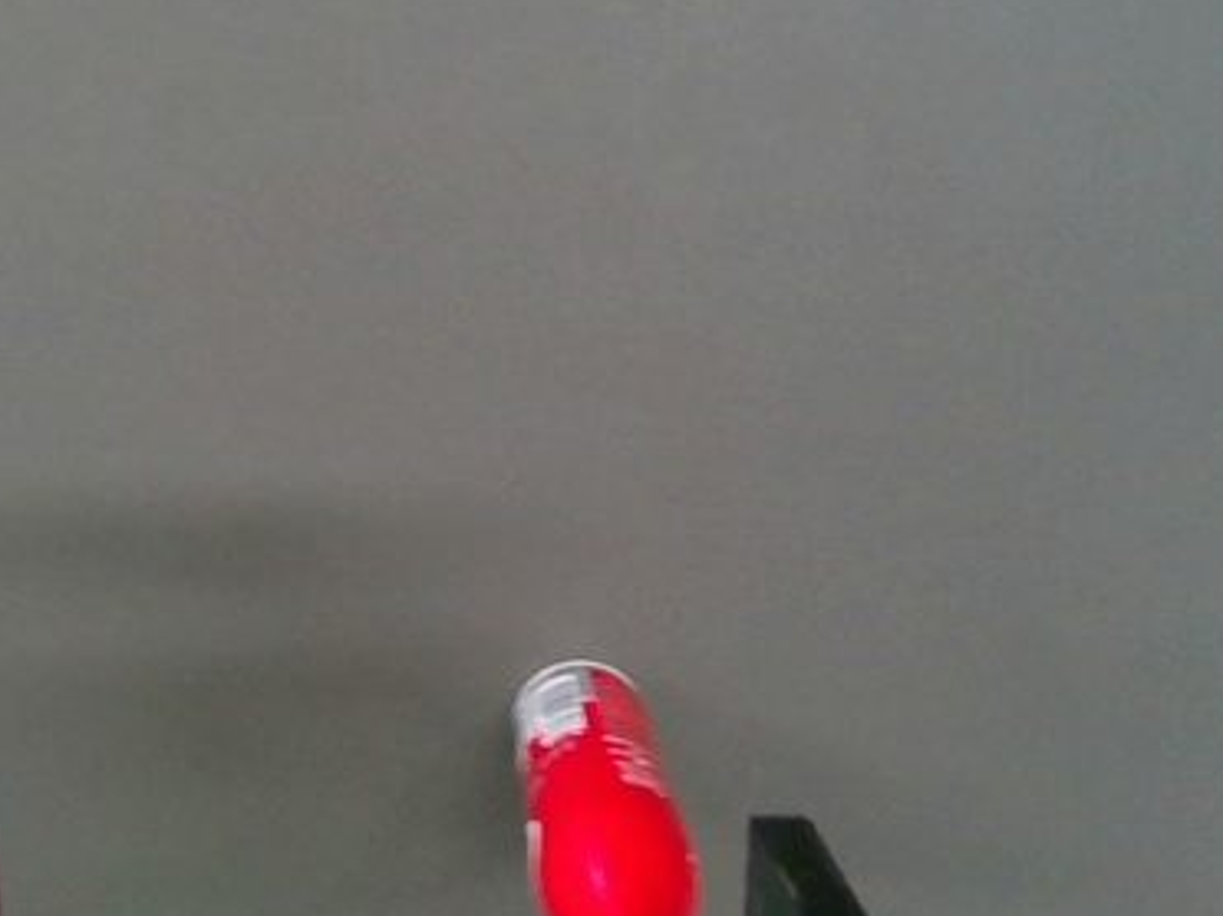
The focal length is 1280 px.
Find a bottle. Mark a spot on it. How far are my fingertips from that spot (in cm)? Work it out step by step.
Where the fingertips would meet: at (357, 840), depth: about 15.5 cm
Bottle: at (614, 881), depth: about 38.8 cm
Ahead = object depth - fingertip depth = 38.8 - 15.5 = 23.3 cm
Right of the fingertips: about 6.4 cm
Down from the fingertips: about 9.3 cm
Distance = sqrt(ahead^2 + right^2 + down^2) = sqrt(23.3^2 + 6.4^2 + 9.3^2) = 25.9 cm
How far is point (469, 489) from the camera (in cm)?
49.9
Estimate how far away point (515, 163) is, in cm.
47.0
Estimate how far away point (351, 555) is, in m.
0.503
